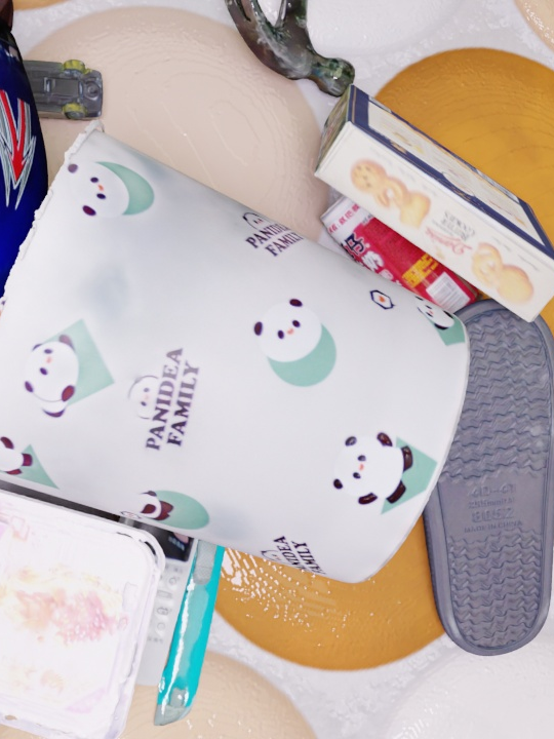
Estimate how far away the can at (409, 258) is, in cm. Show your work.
Endpoints: (326, 211), (463, 307)
Real size ≈ 13.1 cm
Size in pixels = √((463 − 326)² + (307 − 211)²) = 167 px
Focal length ≈ 940 px
Depth = focal length × real size ÷ size in pixels = 940 × 13.1 ÷ 167 = 73.7 cm
